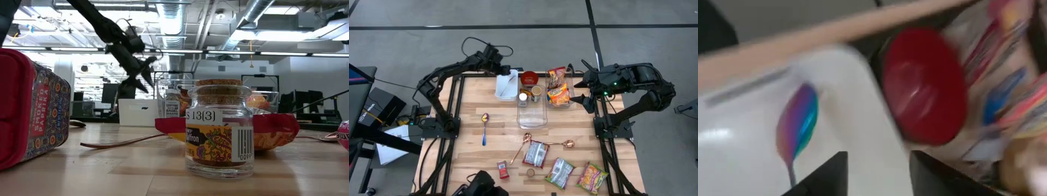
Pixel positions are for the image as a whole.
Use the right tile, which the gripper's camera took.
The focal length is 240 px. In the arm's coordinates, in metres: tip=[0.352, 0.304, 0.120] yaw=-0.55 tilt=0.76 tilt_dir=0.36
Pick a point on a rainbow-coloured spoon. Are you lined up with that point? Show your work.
Rainbow-coloured spoon: at (798, 126)
Going straight down, the gripper lands at: (803, 168)
Offset right in the image ≈ -0.014 m
Offset up in the image ≈ 0.032 m
Image right, in the arm's axes = (cos(yaw), sin(yaw)) = (cos(-0.55), sin(-0.55)) = (0.853, -0.523)
Image up, in the arm's axes = (-sin(yaw), cos(yaw)) = (0.523, 0.853)
Move = offset right × image right + offset up × image up = -0.014 × (0.853, -0.523) + 0.032 × (0.523, 0.853) = (0.005, 0.035) m
New position = tip + move = (0.352, 0.304) + (0.005, 0.035) = (0.357, 0.339) m
Distance to move = √(0.005² + 0.035²) = 0.035 m
Lined up (within 0.02 m)? 0.035 ≥ 0.02, so no
